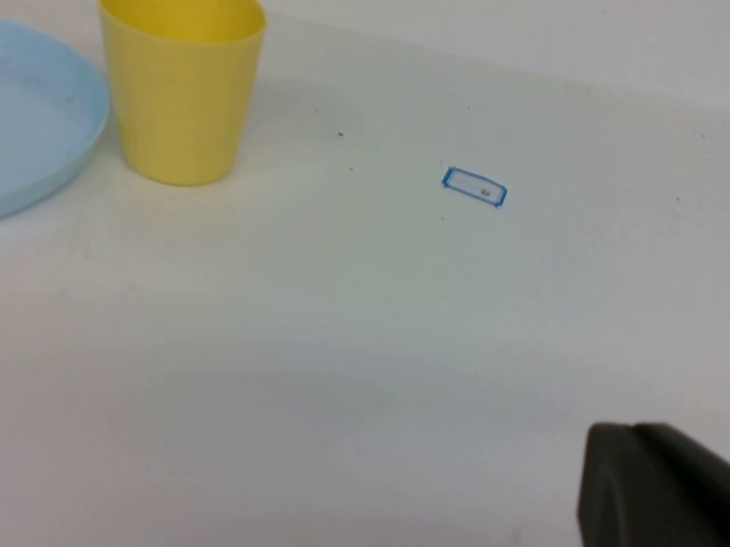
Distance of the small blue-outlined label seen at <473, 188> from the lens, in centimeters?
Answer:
Close to 38.8 centimeters.
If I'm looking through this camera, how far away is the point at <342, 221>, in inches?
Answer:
The point at <342, 221> sits about 13.5 inches away.
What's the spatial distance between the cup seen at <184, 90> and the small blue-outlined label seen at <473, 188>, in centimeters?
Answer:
That's roughly 17.0 centimeters.
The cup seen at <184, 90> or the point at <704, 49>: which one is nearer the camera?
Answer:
The cup seen at <184, 90>, I think.
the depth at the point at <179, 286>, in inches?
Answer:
11.4 inches from the camera.
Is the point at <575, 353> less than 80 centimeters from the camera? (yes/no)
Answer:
yes
